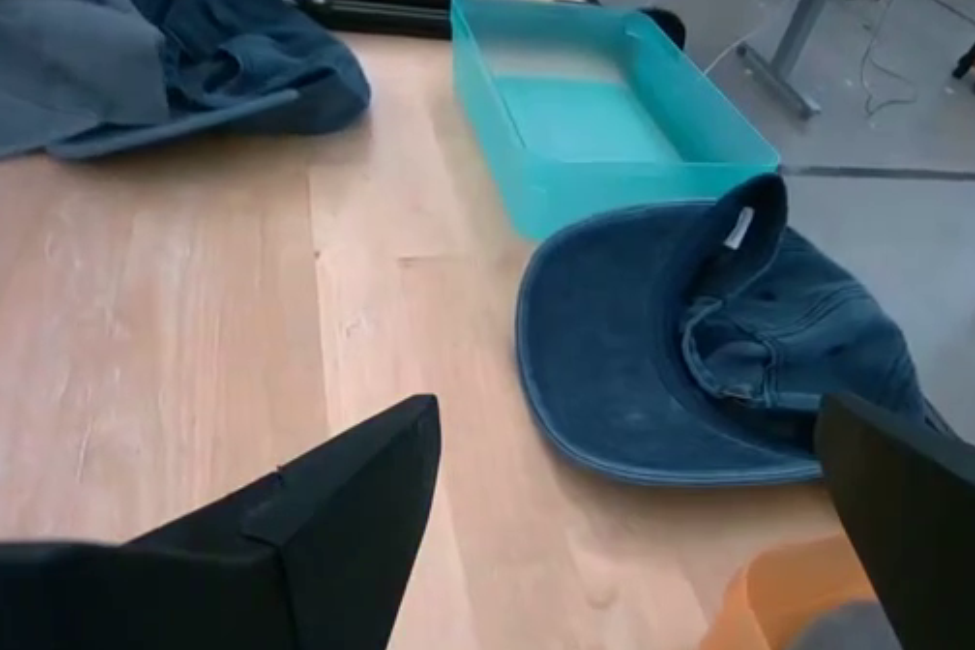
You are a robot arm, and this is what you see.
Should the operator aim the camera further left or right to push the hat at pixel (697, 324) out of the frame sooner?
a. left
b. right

a. left

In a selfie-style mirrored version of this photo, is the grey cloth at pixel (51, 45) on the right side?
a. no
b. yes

b. yes

